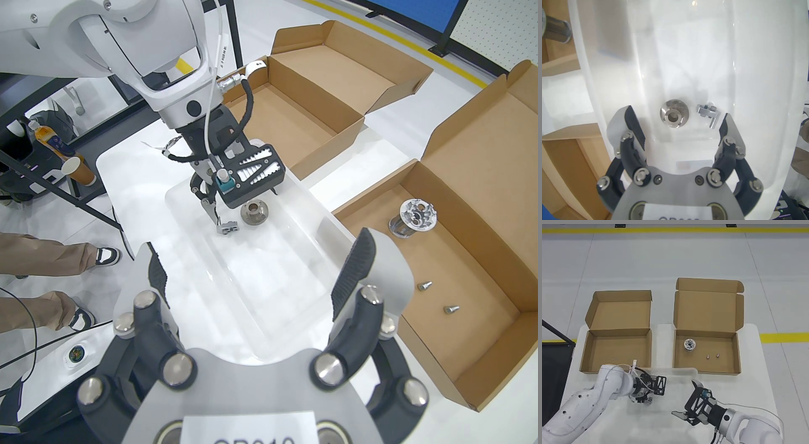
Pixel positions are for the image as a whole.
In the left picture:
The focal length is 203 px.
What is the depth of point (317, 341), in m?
0.313
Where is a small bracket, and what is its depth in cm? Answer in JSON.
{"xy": [227, 227], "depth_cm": 37.9}
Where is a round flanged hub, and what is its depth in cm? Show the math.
Position in the image: (254, 211)
Endpoints: (241, 217), (268, 208)
Apparent size = √((268 − 241)² + (217 − 208)²) = 28 px
Real size ≈ 5.5 cm
Distance = focal length × real size ÷ apparent size = 203 × 5.5 ÷ 28 = 39.9 cm
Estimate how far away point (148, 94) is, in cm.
19.5
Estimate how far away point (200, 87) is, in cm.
19.6
